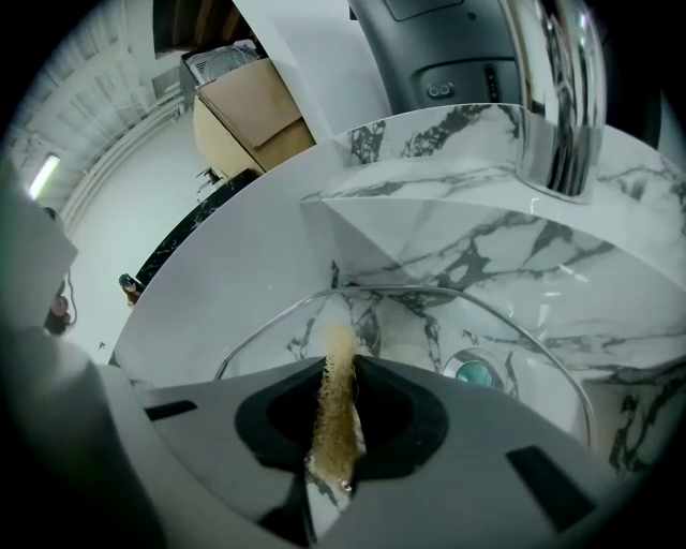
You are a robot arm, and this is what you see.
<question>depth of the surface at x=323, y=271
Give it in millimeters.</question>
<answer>Approximately 213 millimeters.</answer>
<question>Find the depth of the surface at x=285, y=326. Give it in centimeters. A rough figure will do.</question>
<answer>Approximately 20 centimeters.</answer>
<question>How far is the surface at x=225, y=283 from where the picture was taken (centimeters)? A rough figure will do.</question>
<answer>Approximately 13 centimeters.</answer>
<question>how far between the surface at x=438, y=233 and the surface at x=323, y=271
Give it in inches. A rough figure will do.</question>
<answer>Approximately 6 inches.</answer>
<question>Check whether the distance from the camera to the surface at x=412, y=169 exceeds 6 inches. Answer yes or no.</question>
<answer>No.</answer>
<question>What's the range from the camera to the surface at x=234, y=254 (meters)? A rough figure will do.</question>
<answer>Approximately 0.13 meters.</answer>
